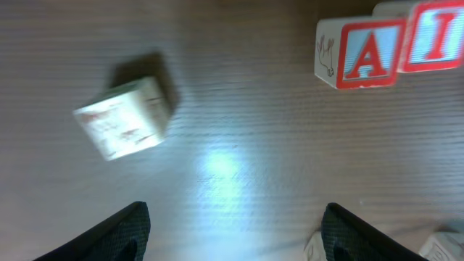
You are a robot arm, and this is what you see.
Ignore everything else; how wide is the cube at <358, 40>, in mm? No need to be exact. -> 39
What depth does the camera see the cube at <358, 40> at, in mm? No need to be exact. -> 101
